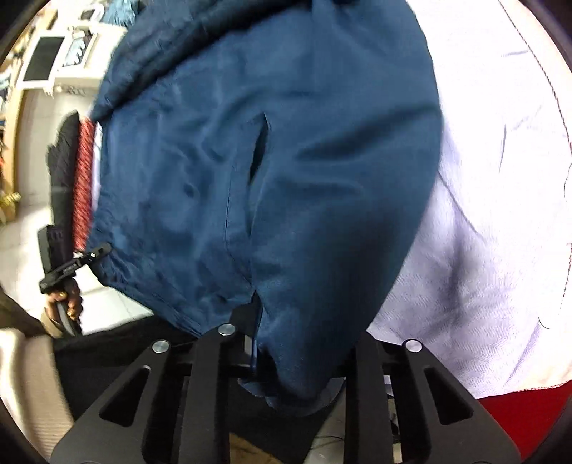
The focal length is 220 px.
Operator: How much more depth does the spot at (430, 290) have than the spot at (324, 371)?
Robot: 5.2cm
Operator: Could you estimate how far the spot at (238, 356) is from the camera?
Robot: 6.6cm
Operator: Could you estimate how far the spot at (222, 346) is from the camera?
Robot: 6.7cm
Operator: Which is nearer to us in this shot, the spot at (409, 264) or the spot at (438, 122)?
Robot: the spot at (438, 122)
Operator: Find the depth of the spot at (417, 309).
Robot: 12.9cm
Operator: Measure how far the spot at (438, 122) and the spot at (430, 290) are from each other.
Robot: 11.0cm
